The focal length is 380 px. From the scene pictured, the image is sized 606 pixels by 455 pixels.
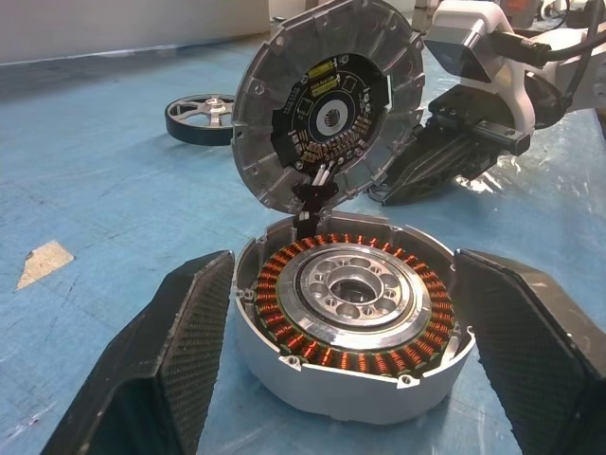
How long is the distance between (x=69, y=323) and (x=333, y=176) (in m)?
0.136

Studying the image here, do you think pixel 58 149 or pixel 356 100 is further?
pixel 58 149

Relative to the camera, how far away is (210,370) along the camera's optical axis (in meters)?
0.083

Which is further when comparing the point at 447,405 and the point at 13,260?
the point at 13,260

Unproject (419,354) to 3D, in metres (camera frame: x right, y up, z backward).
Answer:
(0.039, -0.042, -0.126)

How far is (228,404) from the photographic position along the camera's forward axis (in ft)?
0.454

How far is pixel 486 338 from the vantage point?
3.31 inches

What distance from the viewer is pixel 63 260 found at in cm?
19.7

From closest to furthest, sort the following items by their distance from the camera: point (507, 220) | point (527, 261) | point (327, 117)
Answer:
point (327, 117), point (527, 261), point (507, 220)

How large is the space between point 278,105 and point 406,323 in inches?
3.61

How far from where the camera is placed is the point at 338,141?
166 millimetres

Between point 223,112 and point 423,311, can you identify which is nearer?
point 423,311

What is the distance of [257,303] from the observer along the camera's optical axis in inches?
5.44

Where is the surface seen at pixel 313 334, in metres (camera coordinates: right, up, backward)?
(0.003, -0.035, -0.127)

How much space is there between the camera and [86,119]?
0.370 m

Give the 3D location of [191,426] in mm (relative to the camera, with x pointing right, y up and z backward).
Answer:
(-21, -37, -70)

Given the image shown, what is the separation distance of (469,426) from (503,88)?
198 mm

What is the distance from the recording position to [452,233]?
23.9 cm

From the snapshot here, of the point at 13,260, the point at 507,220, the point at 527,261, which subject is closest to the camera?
the point at 13,260

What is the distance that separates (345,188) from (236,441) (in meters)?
0.115

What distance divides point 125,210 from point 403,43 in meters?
0.190

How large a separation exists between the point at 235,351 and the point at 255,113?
97mm

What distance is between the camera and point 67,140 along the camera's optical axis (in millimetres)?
328
